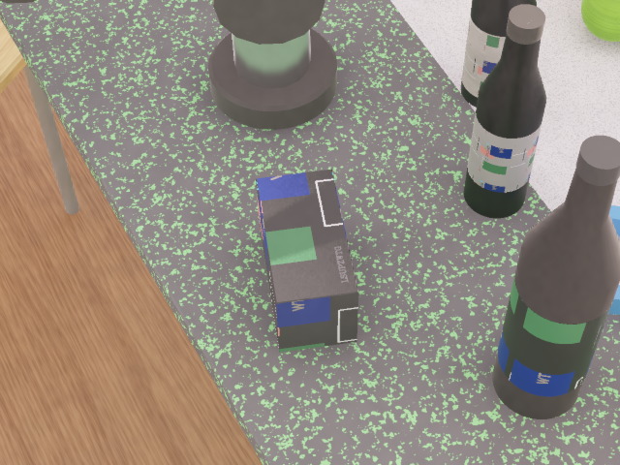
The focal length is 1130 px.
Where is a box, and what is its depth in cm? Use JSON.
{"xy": [307, 261], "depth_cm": 96.9}
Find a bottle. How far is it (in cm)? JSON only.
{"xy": [562, 292], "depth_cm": 81.5}
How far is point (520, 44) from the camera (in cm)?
93.4
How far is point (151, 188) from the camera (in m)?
1.122
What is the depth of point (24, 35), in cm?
125.8
